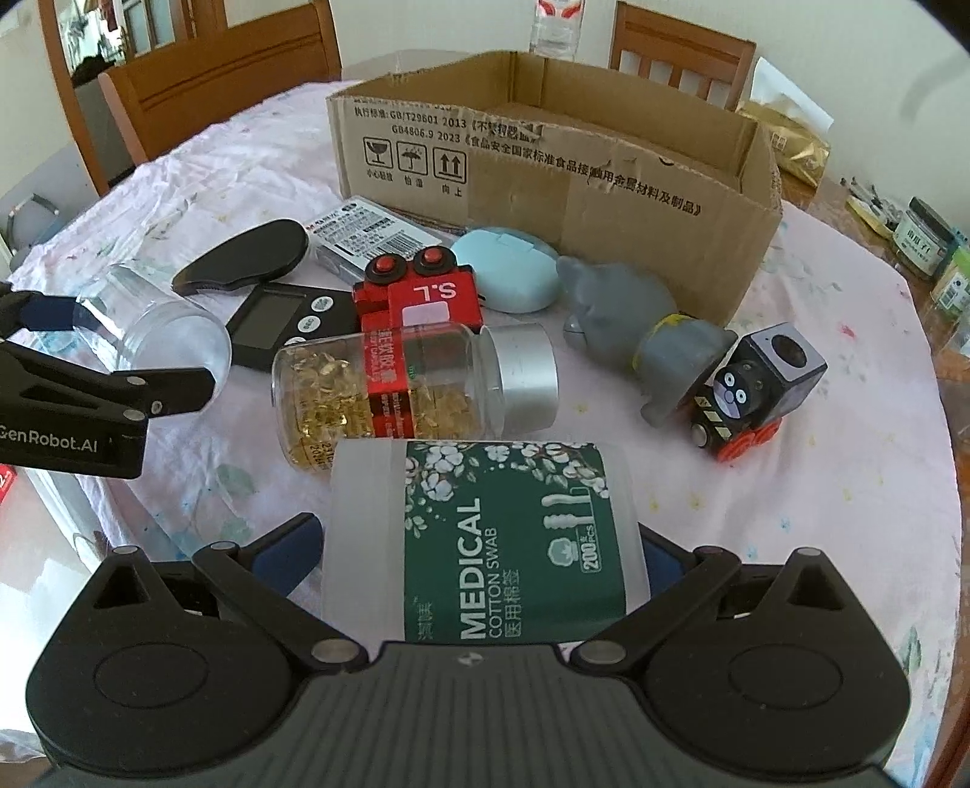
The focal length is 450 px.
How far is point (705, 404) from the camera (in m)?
0.156
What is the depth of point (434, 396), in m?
0.134
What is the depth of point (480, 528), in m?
0.108
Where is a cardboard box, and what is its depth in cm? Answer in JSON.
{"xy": [611, 165], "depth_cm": 16.9}
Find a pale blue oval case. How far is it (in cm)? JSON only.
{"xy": [513, 263], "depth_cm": 19.9}
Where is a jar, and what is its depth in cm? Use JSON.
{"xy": [442, 381], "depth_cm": 13.5}
